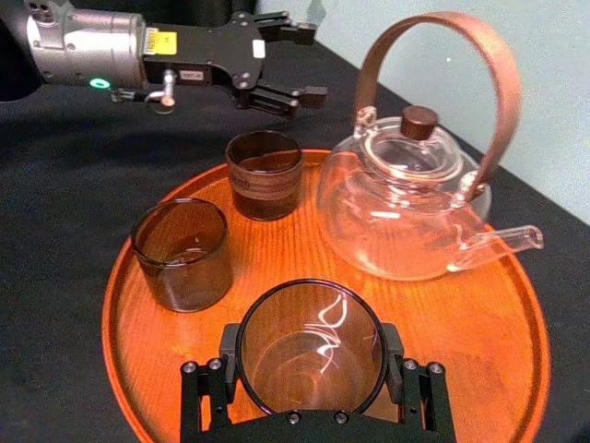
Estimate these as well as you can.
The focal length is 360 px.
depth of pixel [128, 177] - 0.391 metres
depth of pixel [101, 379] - 0.240 metres
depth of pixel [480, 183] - 0.237 metres
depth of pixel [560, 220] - 0.369 metres
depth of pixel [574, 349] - 0.269 metres
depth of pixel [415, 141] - 0.280 metres
